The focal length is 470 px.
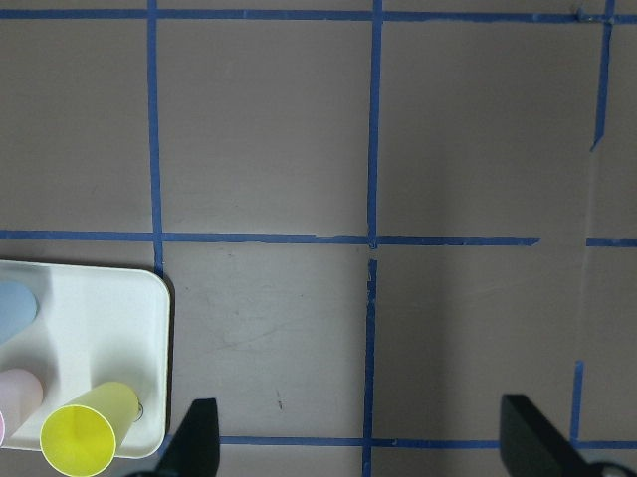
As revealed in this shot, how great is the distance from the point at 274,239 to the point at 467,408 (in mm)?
300

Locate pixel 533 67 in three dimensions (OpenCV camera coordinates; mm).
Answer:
(216, -180, 484)

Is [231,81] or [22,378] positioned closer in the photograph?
[231,81]

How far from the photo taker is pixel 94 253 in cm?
51.9

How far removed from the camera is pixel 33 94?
1.609 feet

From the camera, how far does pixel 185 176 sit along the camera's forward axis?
50.5 cm

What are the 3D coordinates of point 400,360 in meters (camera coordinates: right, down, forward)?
(0.085, 0.139, 0.537)

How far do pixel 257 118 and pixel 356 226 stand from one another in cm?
15.7

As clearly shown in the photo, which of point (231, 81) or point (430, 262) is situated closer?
point (231, 81)

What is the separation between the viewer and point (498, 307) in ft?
1.728

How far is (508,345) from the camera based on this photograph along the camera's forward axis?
0.534 meters

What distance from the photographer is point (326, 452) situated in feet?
1.819

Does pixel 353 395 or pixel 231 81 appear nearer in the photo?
pixel 231 81

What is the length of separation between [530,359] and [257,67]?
0.446 m

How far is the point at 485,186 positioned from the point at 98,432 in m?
0.498

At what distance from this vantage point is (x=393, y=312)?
52.8cm

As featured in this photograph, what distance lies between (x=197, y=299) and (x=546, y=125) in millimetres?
425

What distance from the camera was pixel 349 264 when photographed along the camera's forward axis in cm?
52.0

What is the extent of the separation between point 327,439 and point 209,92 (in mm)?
416

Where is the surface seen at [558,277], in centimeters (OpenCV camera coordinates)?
(26.0, 4.2, 52.1)

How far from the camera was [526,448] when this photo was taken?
0.389 ft
